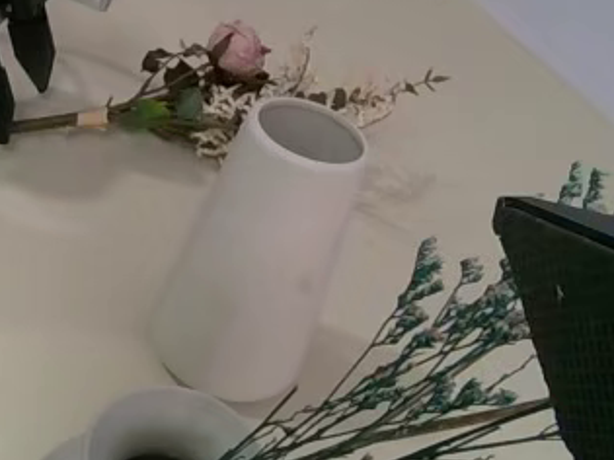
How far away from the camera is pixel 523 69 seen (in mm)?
867

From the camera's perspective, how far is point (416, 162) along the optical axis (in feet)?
2.04

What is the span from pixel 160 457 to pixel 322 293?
159mm

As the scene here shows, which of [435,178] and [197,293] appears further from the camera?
[435,178]

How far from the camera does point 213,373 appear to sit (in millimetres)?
367

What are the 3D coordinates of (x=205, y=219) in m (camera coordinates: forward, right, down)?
(0.356, -0.047, -0.005)

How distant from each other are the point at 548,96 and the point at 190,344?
585 mm

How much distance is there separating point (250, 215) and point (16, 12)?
0.20m

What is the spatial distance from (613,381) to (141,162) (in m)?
0.44

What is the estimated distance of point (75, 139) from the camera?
493 mm

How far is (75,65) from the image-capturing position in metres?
0.56

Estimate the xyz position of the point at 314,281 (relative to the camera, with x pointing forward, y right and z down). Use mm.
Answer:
(350, 3, 22)

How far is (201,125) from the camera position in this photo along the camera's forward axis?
50.5cm

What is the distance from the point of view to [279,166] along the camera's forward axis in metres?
0.32

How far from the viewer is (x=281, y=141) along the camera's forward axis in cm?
35.1

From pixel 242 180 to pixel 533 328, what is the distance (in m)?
0.23

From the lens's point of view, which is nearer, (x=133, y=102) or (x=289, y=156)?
(x=289, y=156)

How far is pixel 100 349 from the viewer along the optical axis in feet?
1.23

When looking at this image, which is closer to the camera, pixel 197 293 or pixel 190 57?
pixel 197 293

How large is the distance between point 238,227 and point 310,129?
56mm

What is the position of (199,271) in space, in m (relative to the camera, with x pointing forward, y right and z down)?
(0.356, -0.050, 0.019)
